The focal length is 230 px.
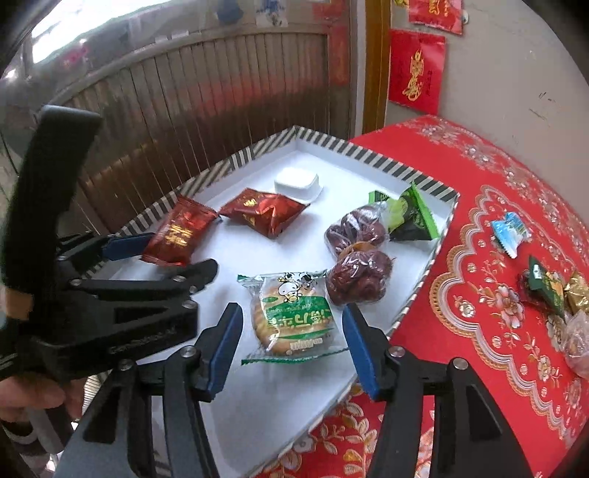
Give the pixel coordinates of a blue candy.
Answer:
[510,231]

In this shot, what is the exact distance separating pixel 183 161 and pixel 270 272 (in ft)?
1.077

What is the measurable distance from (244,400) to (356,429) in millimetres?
72

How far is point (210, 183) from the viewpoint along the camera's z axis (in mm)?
229

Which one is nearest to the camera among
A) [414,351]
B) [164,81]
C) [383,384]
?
[383,384]

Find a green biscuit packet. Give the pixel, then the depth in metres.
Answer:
[290,316], 0.131 metres

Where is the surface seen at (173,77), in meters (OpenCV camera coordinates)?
(-0.195, -0.283, 0.257)

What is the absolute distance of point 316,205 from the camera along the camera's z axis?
0.222 meters

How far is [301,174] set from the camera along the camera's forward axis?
0.229 meters

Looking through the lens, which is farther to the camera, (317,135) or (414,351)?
(317,135)

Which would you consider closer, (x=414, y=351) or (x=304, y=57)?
(x=414, y=351)

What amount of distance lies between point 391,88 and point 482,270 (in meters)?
0.640

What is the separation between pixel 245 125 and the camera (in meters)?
0.414

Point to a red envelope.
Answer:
(416, 70)

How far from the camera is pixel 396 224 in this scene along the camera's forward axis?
168 mm

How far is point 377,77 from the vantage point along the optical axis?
48.6 cm

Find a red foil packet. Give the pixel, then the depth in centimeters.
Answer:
[176,235], 17.9 centimeters

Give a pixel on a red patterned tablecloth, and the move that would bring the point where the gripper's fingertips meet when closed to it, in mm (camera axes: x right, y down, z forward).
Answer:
[479,257], offset (186, -27, 41)

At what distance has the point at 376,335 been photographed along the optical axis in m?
0.089

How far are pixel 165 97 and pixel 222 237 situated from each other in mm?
291

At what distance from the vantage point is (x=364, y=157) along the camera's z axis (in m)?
0.230

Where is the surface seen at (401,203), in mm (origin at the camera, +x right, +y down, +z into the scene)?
(91, -37, 170)
